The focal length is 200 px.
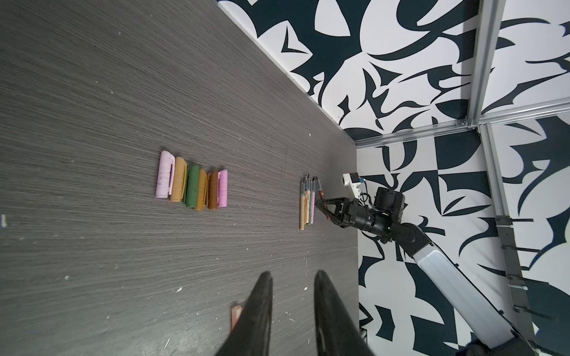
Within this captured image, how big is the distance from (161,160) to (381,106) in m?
0.686

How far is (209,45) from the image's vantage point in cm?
34.9

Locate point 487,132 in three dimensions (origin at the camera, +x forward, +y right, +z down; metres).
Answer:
(0.683, 0.673, -0.122)

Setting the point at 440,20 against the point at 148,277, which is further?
the point at 440,20

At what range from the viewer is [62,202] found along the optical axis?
0.197 metres

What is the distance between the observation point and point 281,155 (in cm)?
47.9

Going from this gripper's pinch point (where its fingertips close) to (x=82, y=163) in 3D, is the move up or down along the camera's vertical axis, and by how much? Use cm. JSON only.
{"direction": "up", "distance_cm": 5.7}

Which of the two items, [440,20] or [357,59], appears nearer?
[440,20]

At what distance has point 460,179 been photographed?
0.720 meters

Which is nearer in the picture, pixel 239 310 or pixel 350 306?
pixel 239 310

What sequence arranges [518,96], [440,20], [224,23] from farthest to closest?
[518,96]
[440,20]
[224,23]

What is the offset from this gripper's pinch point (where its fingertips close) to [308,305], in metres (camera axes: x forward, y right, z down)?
(0.408, 0.041, 0.269)

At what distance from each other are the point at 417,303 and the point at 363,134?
64.1cm

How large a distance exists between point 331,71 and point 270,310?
1.920ft

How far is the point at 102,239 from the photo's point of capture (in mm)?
217

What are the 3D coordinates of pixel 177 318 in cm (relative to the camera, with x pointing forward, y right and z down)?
(26.8, -15.5, 18.7)

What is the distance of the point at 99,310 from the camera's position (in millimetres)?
210

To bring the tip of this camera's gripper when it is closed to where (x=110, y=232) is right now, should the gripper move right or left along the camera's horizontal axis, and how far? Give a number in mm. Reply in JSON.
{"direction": "left", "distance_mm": 203}

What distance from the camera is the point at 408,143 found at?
33.52 inches

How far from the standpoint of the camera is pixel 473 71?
1.621 feet

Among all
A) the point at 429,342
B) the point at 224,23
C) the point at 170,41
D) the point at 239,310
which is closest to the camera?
the point at 170,41

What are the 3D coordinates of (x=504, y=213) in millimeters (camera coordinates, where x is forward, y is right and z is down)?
(616, 658, 127)

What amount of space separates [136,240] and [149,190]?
5.7 cm

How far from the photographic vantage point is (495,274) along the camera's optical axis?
2.021 feet

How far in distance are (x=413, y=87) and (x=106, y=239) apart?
2.503 feet

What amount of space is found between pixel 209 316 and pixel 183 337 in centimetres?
3.9

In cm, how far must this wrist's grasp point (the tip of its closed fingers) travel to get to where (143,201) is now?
24.4
